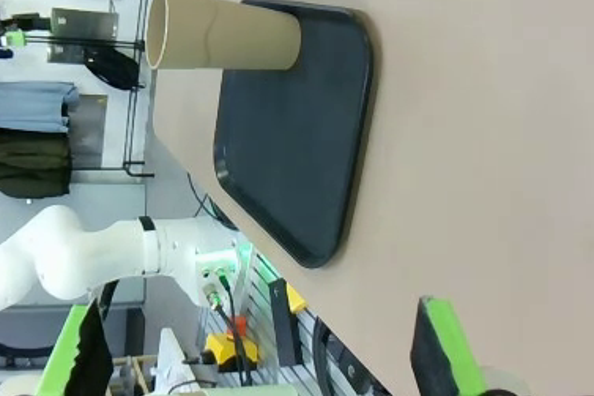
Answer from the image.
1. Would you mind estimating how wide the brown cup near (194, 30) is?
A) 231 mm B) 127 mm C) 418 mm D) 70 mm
D) 70 mm
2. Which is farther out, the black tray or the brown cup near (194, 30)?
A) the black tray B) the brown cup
A) the black tray
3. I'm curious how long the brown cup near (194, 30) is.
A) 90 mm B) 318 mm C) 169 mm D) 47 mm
C) 169 mm
